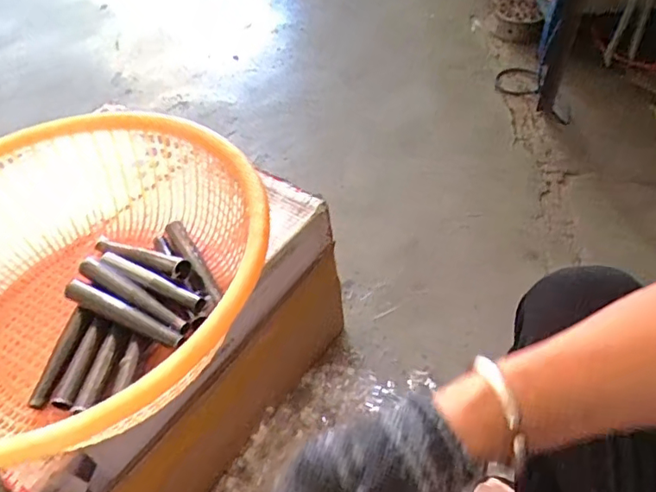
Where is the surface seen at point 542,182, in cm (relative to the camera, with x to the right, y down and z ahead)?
(44.3, -13.1, 112.0)

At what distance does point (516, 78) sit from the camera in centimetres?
131.7

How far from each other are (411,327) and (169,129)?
0.500 metres

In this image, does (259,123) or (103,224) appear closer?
(103,224)

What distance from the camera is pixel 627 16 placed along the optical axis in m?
1.212

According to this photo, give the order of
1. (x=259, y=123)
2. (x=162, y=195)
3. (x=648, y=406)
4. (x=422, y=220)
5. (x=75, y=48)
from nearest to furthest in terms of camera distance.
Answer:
1. (x=648, y=406)
2. (x=162, y=195)
3. (x=422, y=220)
4. (x=259, y=123)
5. (x=75, y=48)

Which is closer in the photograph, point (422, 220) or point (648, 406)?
point (648, 406)

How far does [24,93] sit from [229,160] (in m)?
1.038

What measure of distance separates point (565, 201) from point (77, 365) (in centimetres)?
91.8

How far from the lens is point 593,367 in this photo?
28.7cm

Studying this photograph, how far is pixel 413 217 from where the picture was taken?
1.031 metres

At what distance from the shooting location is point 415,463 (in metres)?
0.262

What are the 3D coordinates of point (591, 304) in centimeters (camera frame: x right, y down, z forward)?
(22.6, 5.0, 46.4)

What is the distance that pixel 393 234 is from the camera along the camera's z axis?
1003 millimetres

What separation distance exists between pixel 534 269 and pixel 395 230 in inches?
10.21

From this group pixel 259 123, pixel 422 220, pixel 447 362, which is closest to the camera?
pixel 447 362

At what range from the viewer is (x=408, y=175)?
1.180m

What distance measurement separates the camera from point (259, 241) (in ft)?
1.608

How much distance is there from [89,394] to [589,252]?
0.863 metres

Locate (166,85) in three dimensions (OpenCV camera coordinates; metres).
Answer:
(-0.410, -0.408, 1.376)

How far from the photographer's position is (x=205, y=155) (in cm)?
61.2

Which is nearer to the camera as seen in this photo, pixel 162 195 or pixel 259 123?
pixel 162 195

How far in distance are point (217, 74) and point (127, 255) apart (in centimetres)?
94.6
